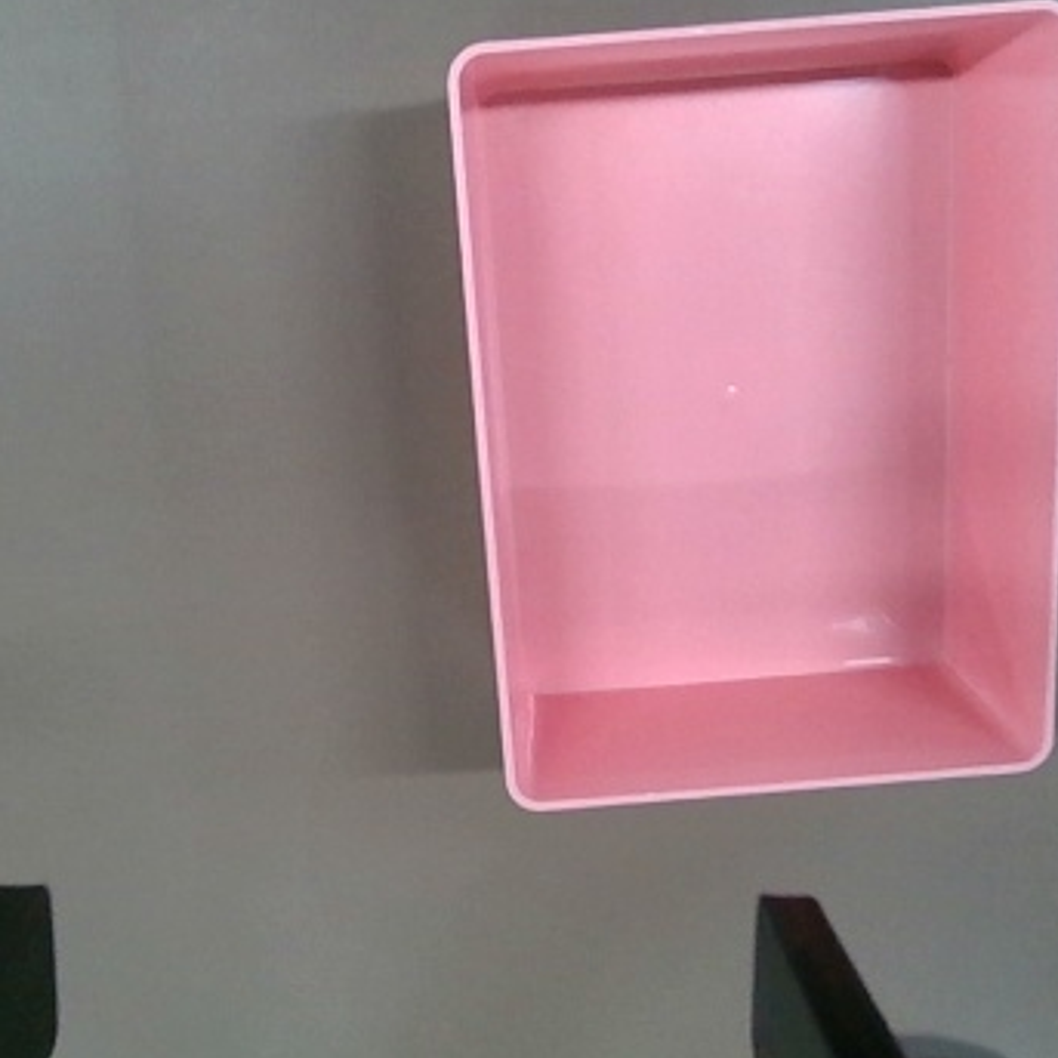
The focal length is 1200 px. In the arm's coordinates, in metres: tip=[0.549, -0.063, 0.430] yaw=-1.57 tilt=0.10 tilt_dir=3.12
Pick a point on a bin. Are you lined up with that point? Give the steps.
Bin: at (766, 399)
Going straight down, the gripper lands at: (465, 418)
Error right in the image: about 0.146 m
Error up in the image: about 0.007 m
Image right, in the arm's axes = (cos(yaw), sin(yaw)) = (cos(-1.57), sin(-1.57)) = (0.001, -1.000)
Image up, in the arm's axes = (-sin(yaw), cos(yaw)) = (1.000, 0.001)
Move = error right * image right + error up * image up = 0.146 * (0.001, -1.000) + 0.007 * (1.000, 0.001) = (0.007, -0.146) m
Target = tip + move = (0.549, -0.063) + (0.007, -0.146) = (0.556, -0.209) m
Length of the move = sqrt(0.007^2 + (-0.146)^2) = 0.146 m
Lined up (within 0.02 m)? 0.146 >= 0.02, so no
